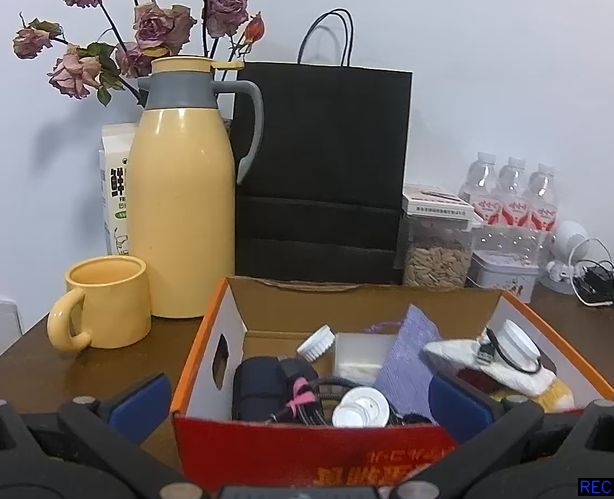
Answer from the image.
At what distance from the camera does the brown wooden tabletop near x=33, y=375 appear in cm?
About 32.8 cm
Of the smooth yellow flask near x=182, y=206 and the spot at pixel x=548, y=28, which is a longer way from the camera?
The spot at pixel x=548, y=28
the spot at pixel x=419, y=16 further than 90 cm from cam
No
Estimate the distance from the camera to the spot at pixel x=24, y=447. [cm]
About 6.1 cm
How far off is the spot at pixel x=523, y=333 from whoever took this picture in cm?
About 29.4 cm
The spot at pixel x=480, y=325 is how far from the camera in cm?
About 45.7 cm
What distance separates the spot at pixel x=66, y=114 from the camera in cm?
About 65.6 cm
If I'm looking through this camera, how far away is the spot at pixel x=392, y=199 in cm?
About 57.2 cm
